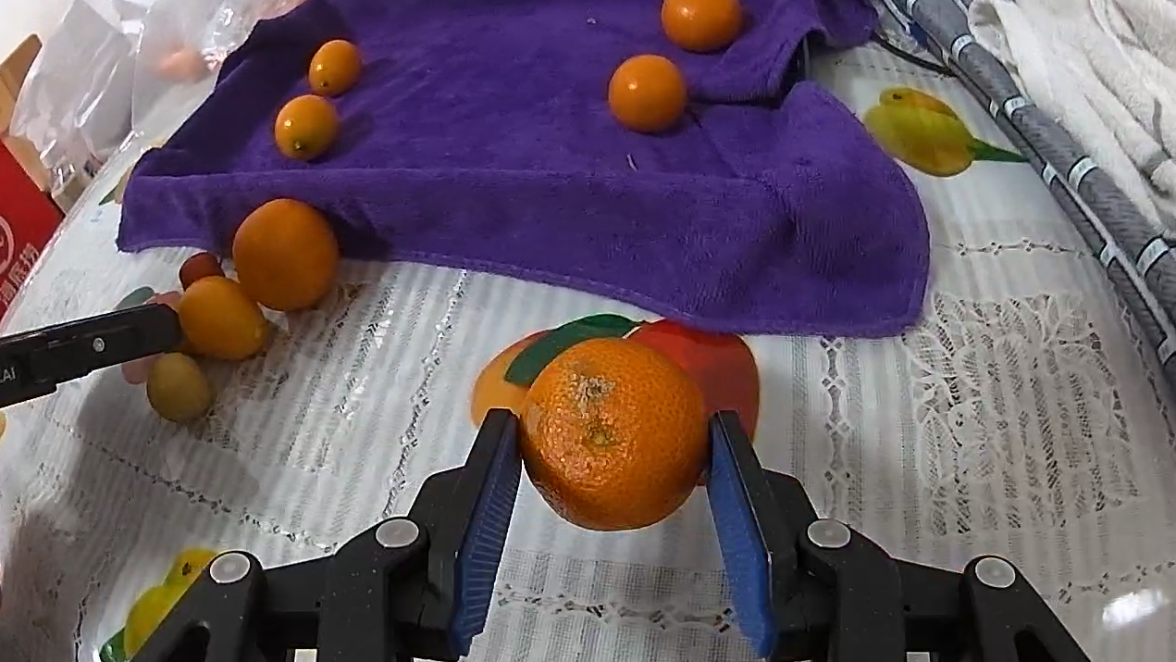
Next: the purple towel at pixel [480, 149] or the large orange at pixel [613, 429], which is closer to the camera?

large orange

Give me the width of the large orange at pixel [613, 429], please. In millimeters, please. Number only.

36

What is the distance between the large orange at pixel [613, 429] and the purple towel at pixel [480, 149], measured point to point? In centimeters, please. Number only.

16.7

